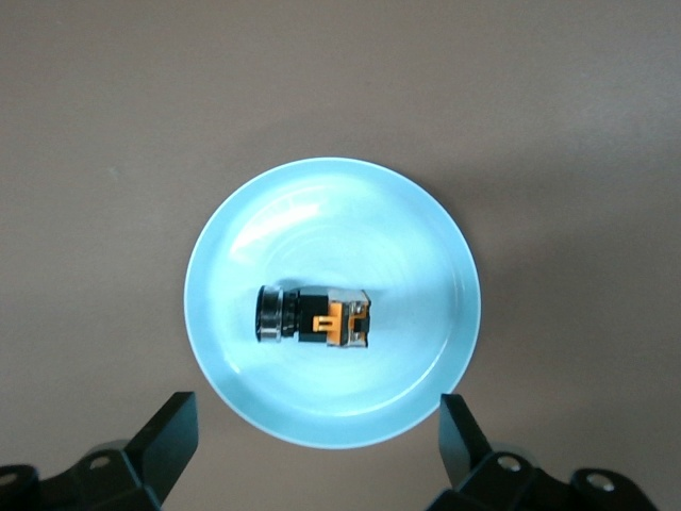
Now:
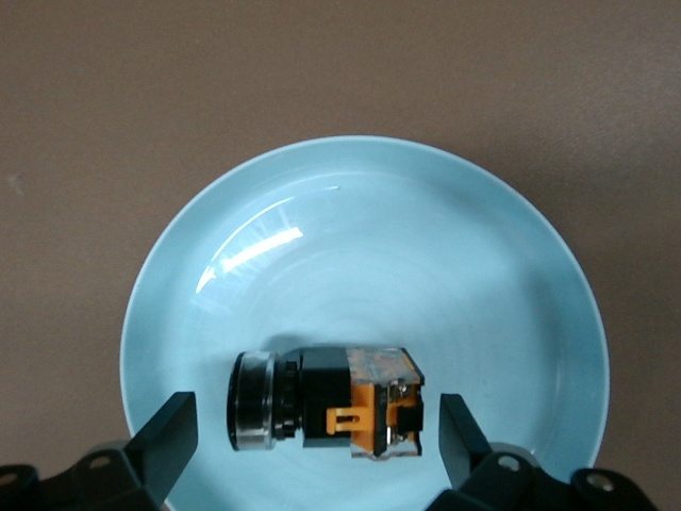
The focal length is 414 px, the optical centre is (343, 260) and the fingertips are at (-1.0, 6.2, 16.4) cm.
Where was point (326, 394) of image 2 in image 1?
[313, 307]
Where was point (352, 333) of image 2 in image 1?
[331, 279]
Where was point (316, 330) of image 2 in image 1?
[308, 276]
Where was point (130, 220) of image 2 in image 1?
[190, 202]
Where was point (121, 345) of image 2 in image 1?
[185, 283]
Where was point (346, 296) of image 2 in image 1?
[328, 256]
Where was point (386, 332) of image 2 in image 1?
[353, 280]
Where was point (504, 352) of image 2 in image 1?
[425, 296]
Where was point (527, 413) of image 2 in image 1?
[436, 334]
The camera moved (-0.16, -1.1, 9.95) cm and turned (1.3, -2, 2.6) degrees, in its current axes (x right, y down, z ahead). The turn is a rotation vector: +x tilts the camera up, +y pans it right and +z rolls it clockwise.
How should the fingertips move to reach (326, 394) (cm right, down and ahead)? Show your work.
In image 1: (313, 307)
Lens distortion: small
With the camera's turn undone = (313, 307) rotated by (-1.3, 2, -2.6) degrees = (330, 317)
Parallax in y = 317 - 394 = -77 px
Pixels from centre = 317 - 260 = 57 px
Depth = (focal length * move down - pixels from centre * move ahead) / parallax = (414 * (-1.1) - 57 * 9.95) / (-77) = (-455.4 - 567.15) / (-77) = -1022.55 / (-77) = 13.3 cm
Right of the camera = (x - centre x) * depth / focal length = (326 - 343) * 13.3 / 414 = -0.5 cm
Down from the camera = (y - centre y) * depth / focal length = (394 - 260) * 13.3 / 414 = 4.3 cm
Offset = (right, down, depth) - fingertips = (-0.5, 4.3, 13.3) - (-1.0, 6.2, 16.4) = (0.5, -1.9, -3.1) cm
Between the fingers? no
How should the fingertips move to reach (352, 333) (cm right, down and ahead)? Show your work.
In image 1: (331, 279)
Lens distortion: small
With the camera's turn undone = (331, 279) rotated by (-1.3, 2, -2.6) degrees = (347, 289)
Parallax in y = 289 - 333 = -44 px
Pixels from centre = 289 - 260 = 29 px
Depth = (focal length * move down - pixels from centre * move ahead) / parallax = (414 * (-1.1) - 29 * 9.95) / (-44) = (-455.4 - 288.55) / (-44) = -743.95 / (-44) = 16.9 cm
Right of the camera = (x - centre x) * depth / focal length = (352 - 343) * 16.9 / 414 = 0.4 cm
Down from the camera = (y - centre y) * depth / focal length = (333 - 260) * 16.9 / 414 = 3.0 cm
Offset = (right, down, depth) - fingertips = (0.4, 3.0, 16.9) - (-1.0, 6.2, 16.4) = (1.4, -3.2, 0.5) cm
Between the fingers? no
